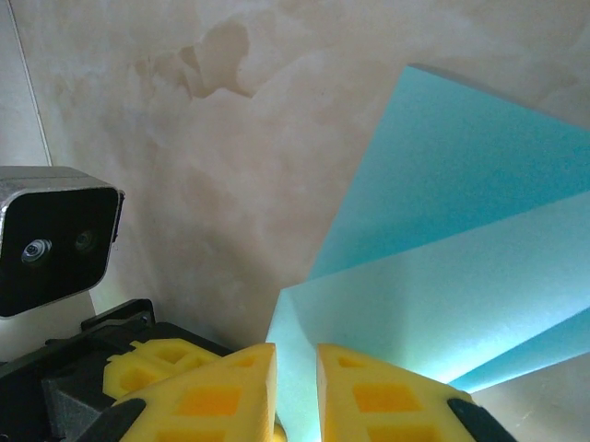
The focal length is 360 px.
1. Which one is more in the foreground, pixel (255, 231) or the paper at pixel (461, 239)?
paper at pixel (461, 239)
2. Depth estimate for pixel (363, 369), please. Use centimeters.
7.5
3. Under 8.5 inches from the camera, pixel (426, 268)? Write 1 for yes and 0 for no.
1
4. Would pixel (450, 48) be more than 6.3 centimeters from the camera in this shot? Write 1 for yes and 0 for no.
1
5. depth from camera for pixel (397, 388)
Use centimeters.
7.0
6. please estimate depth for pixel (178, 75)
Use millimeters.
155
